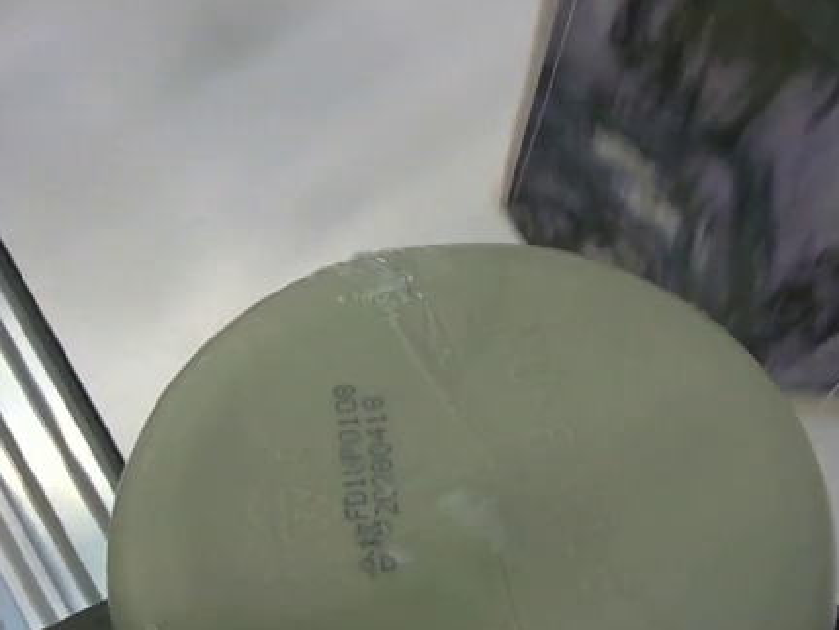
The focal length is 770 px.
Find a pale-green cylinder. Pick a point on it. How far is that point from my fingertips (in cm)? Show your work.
Where the fingertips would meet: pixel (466, 525), depth ≈ 14.9 cm
Pale-green cylinder: pixel (468, 554), depth ≈ 7.4 cm
Forward = object depth - fingertip depth = 7.4 - 14.9 = -7.5 cm
Right of the fingertips ≈ 0.1 cm
Down from the fingertips ≈ -0.7 cm
Straight-line distance = sqrt(forward^2 + right^2 + down^2) = sqrt((-7.5)^2 + 0.1^2 + (-0.7)^2) = 7.5 cm
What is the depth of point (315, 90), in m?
0.469
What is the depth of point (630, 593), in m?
0.073
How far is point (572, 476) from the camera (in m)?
0.079
